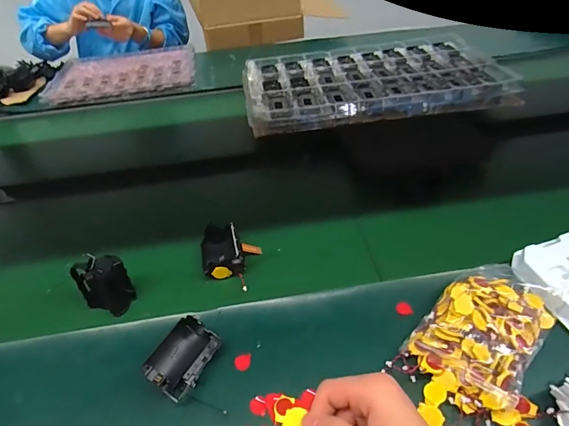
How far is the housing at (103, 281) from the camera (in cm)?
45.7
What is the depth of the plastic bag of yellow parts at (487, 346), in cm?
39.8
